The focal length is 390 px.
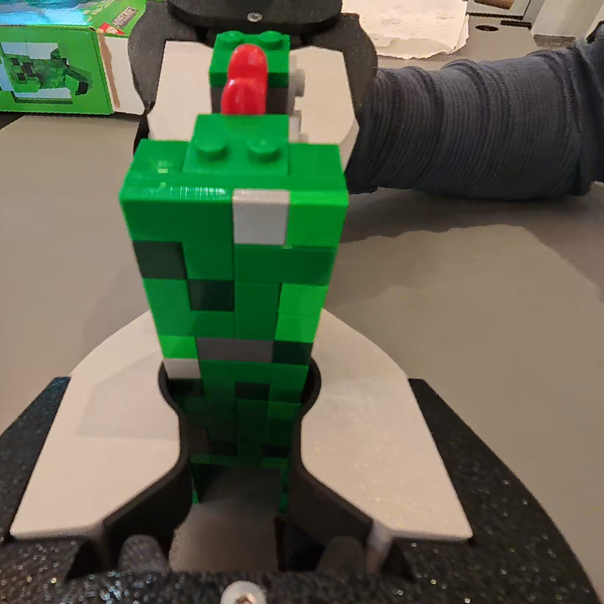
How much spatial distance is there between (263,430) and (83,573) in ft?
0.194

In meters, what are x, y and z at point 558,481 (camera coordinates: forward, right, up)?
(0.188, 0.110, -0.081)

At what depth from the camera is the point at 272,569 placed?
0.470ft

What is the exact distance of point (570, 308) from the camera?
0.891 feet

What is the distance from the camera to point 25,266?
240mm

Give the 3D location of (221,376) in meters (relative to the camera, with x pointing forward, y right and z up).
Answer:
(0.087, -0.019, -0.018)

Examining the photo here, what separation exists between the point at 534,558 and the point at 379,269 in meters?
0.224

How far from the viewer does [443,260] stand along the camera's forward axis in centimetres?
29.2

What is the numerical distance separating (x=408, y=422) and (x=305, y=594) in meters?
0.043

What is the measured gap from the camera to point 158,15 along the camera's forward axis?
160 millimetres

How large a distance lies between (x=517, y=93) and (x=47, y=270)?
331 millimetres

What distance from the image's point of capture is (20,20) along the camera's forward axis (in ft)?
1.148

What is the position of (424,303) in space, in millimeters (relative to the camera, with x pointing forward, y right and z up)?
(259, 72, -3)

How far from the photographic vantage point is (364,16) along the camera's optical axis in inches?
25.02

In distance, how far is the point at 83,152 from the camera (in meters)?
0.352

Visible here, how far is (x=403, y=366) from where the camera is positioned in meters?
0.222
